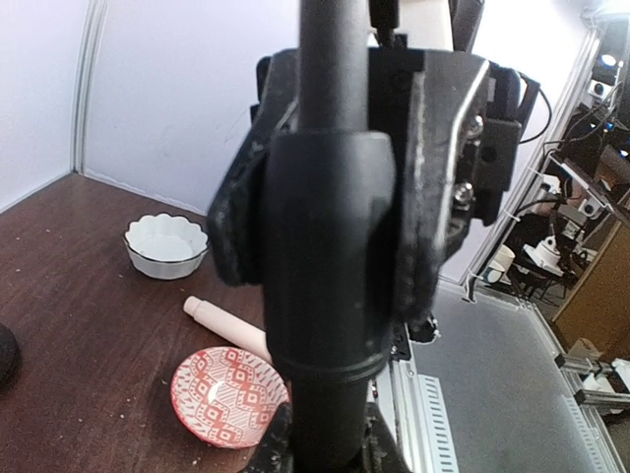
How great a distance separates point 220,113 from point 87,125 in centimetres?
36.0

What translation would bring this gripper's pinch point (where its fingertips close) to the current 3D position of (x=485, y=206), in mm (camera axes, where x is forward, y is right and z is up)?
(23, 61, 68)

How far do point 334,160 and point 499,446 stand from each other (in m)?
0.525

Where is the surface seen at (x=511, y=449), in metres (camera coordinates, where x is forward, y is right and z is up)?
(0.382, 0.283, -0.307)

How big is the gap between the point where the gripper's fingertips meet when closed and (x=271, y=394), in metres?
0.266

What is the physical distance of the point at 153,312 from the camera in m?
0.405

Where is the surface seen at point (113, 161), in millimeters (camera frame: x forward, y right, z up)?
(670, -505, 205)

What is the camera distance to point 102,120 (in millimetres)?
621

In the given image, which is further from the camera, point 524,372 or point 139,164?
point 139,164

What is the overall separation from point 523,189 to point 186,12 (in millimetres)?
804

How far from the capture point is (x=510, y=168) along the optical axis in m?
0.108

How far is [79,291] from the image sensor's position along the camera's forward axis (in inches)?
14.80

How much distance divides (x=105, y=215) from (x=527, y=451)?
0.836 meters

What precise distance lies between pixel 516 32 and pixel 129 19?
805mm

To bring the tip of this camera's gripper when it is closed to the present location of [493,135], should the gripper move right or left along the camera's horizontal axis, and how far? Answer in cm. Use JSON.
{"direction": "right", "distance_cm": 5.9}

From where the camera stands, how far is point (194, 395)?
31.1 cm

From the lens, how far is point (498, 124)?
10.0 centimetres

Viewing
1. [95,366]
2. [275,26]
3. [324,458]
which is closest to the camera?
[324,458]

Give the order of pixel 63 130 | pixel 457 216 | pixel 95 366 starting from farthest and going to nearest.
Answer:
pixel 63 130
pixel 95 366
pixel 457 216

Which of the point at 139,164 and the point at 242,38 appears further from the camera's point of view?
the point at 139,164

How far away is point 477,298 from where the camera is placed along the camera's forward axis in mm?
751

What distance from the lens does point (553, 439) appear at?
0.413 m

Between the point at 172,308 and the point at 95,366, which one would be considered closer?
the point at 95,366

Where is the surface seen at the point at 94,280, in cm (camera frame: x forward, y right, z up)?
(40.5, -33.5, -4.9)

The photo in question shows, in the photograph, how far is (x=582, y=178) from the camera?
1.645 feet

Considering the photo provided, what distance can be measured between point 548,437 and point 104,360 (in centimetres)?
68.1

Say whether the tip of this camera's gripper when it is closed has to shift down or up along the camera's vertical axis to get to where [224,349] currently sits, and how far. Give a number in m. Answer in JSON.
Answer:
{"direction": "down", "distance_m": 0.058}
